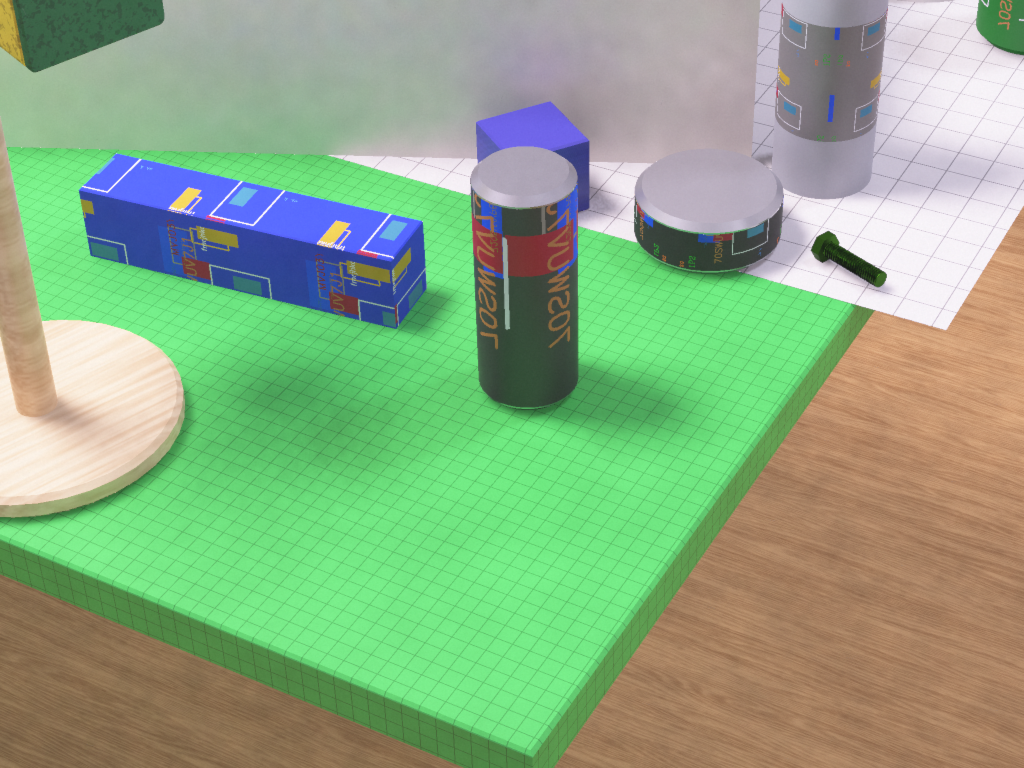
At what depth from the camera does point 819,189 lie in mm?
1251

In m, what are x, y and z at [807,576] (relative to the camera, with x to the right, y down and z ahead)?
(0.325, 0.212, 2.328)

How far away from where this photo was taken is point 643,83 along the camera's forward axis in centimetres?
125.5

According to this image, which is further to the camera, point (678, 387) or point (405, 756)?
point (405, 756)

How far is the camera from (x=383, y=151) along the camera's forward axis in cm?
130.1

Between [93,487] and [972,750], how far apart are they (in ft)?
4.290

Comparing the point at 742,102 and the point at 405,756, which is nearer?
the point at 742,102

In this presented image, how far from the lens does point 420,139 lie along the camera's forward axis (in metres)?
1.293

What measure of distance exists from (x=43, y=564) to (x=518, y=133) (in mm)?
382

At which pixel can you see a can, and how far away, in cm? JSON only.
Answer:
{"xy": [526, 276], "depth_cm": 104.9}

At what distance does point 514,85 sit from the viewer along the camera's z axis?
126.4cm

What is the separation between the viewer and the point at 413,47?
49.34 inches

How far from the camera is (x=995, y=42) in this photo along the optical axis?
54.32 inches

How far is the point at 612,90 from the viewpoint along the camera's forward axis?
1260mm

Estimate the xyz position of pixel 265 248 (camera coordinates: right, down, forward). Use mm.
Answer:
(-136, -75, 1167)

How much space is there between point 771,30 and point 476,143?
247mm

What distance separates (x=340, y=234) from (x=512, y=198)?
16.2 cm
